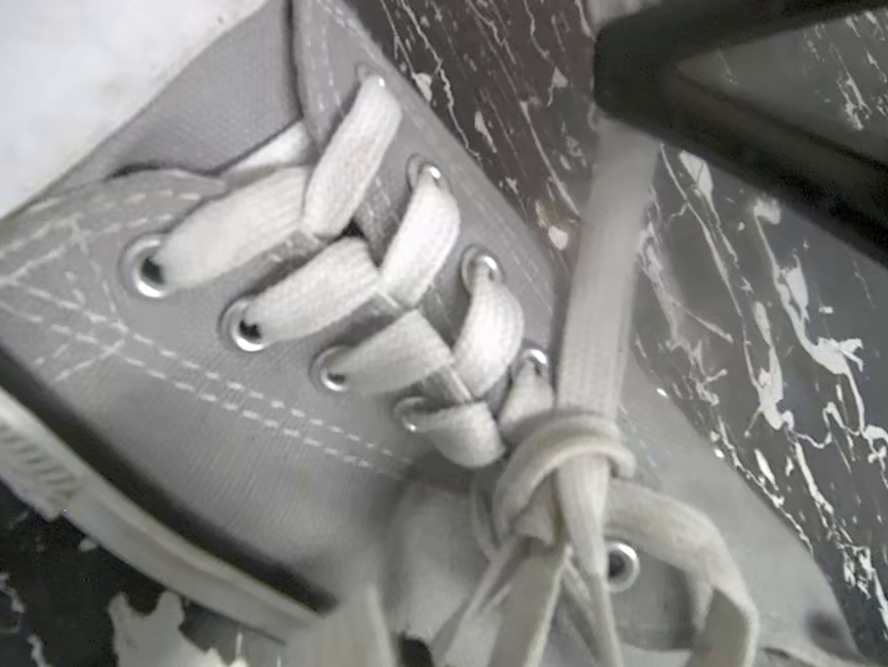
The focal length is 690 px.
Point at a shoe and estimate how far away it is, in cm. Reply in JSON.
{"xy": [179, 259], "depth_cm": 9.4}
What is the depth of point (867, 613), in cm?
22.7
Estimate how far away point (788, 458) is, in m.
0.224
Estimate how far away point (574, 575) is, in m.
0.114
